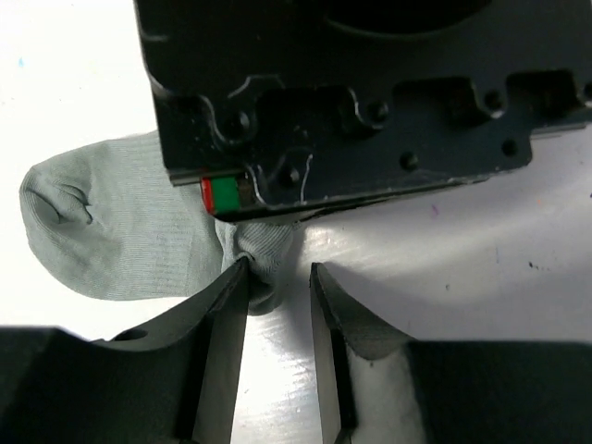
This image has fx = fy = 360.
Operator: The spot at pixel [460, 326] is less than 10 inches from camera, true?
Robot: Yes
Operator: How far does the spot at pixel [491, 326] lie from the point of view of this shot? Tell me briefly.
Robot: Roughly 5.2 inches from the viewpoint.
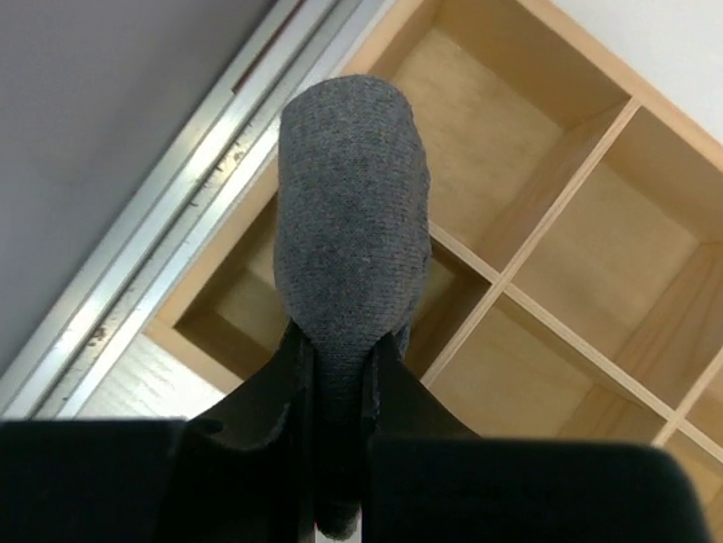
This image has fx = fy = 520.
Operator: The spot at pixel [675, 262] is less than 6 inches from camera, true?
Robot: No
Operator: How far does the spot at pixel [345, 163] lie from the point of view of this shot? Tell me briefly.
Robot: Roughly 4.6 inches from the viewpoint.
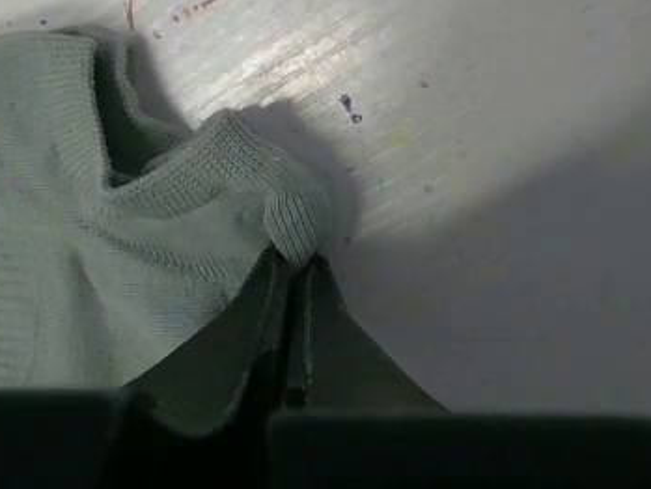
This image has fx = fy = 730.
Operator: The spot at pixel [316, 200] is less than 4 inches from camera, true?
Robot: No
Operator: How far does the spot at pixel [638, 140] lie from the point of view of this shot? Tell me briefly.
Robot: Roughly 5.2 inches from the viewpoint.
